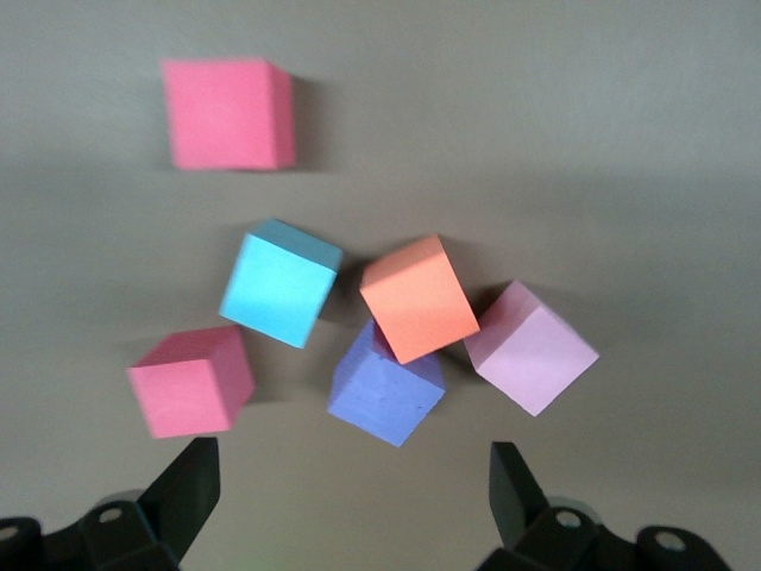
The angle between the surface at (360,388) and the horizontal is 4 degrees.
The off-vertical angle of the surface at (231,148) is 87 degrees.
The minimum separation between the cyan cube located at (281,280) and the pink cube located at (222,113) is 0.037 meters.
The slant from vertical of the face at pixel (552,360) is 87 degrees.
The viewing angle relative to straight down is 18 degrees.
